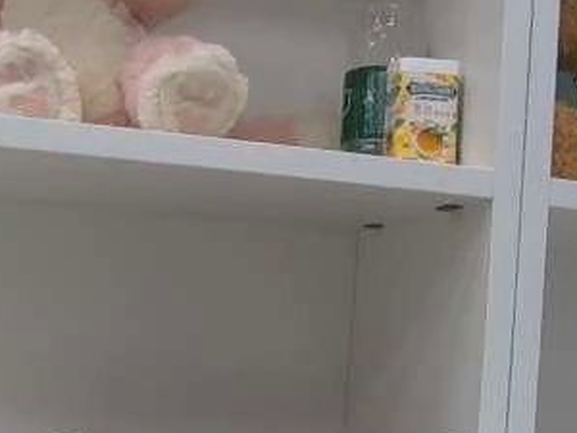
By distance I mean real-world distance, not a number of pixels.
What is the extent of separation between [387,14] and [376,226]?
0.171 meters

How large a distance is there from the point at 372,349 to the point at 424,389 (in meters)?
0.106

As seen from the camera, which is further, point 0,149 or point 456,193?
point 456,193

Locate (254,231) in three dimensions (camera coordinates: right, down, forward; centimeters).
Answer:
(-3.1, 1.5, 67.6)

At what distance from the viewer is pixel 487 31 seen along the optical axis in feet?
1.664

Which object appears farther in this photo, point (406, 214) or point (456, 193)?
point (406, 214)

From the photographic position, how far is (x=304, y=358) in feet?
2.221

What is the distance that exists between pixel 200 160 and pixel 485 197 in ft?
0.579

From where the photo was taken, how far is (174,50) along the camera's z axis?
0.483 m

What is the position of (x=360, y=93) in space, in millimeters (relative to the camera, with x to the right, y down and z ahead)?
(52, -89, 568)

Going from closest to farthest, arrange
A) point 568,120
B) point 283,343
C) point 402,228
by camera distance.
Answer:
point 568,120 < point 402,228 < point 283,343

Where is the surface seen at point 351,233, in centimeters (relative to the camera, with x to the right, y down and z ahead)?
(5.6, 1.7, 69.9)

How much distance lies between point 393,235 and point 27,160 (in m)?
0.304

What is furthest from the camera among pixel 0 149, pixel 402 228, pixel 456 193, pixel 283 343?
pixel 283 343

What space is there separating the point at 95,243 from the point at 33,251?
0.052 m

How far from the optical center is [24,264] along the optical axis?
0.622m

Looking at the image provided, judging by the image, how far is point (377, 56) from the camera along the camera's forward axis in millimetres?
569

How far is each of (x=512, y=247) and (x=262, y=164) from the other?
16.4 cm

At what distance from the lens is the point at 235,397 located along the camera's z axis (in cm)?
65.7

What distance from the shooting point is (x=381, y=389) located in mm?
611

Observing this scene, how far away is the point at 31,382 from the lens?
2.014 ft

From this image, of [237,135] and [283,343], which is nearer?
[237,135]

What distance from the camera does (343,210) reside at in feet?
1.863
